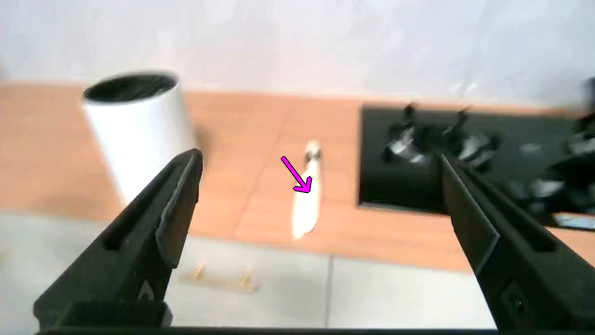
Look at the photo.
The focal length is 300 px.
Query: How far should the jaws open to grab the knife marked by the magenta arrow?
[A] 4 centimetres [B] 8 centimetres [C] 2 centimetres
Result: A
